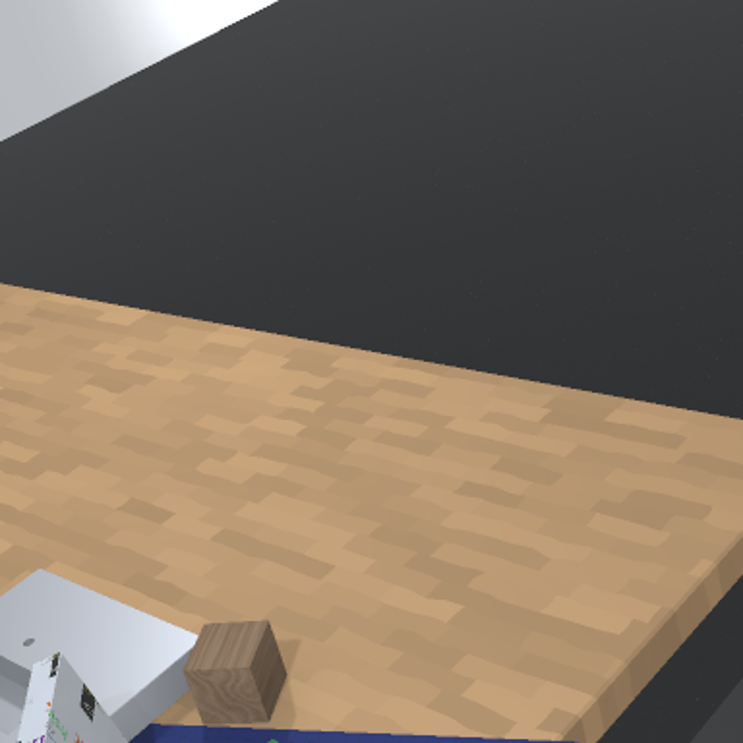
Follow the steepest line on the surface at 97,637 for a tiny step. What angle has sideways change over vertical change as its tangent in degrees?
Approx. 90°.

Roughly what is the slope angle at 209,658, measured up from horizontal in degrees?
Approx. 1°.

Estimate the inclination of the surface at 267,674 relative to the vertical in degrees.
Approx. 0°.

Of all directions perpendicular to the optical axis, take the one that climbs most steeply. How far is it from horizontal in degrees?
Approx. 63°.

